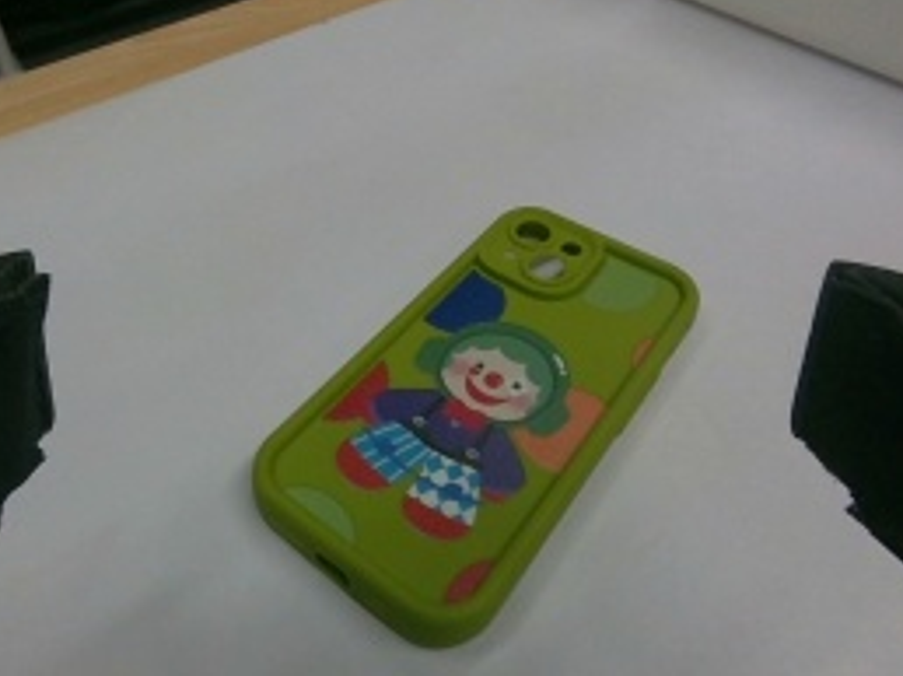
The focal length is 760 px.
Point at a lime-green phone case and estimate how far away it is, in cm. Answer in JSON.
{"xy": [425, 467], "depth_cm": 20.8}
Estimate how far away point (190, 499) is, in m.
0.215
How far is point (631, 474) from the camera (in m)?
0.215
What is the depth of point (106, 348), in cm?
25.8
